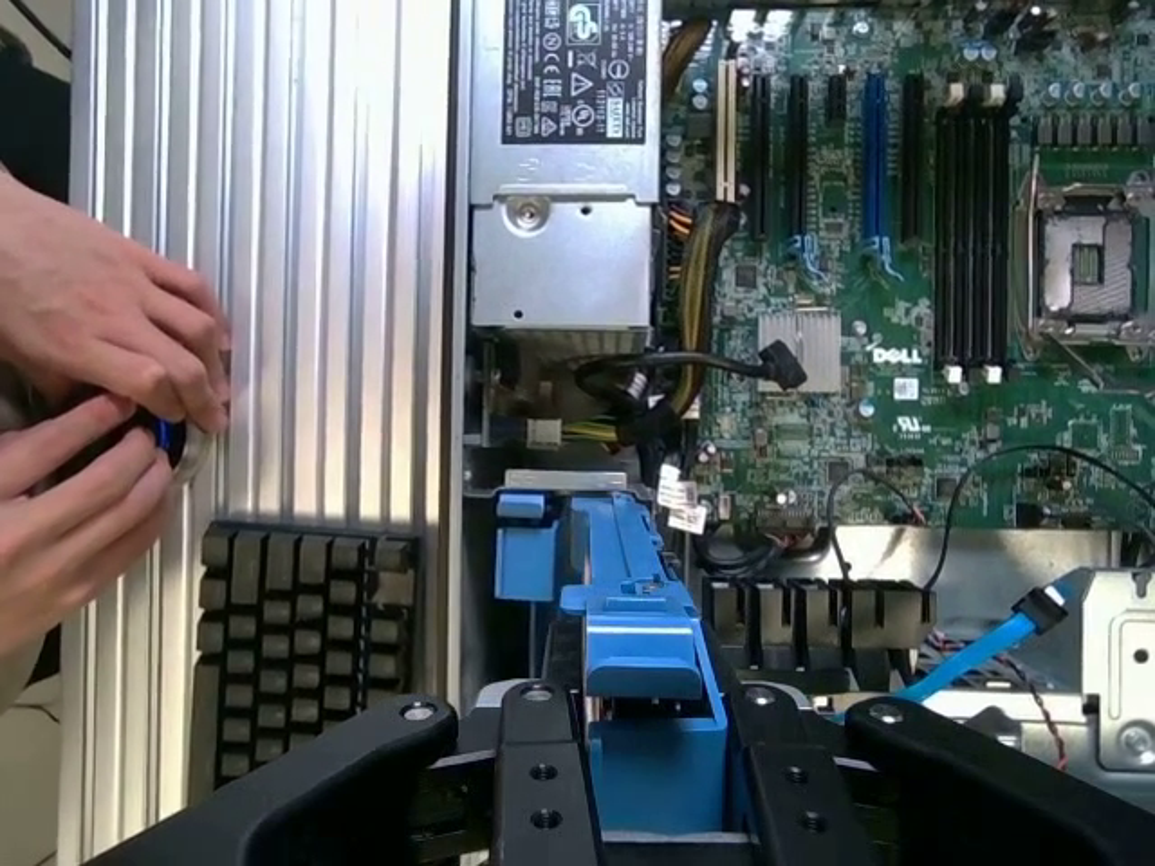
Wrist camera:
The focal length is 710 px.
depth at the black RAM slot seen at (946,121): 38.3 centimeters
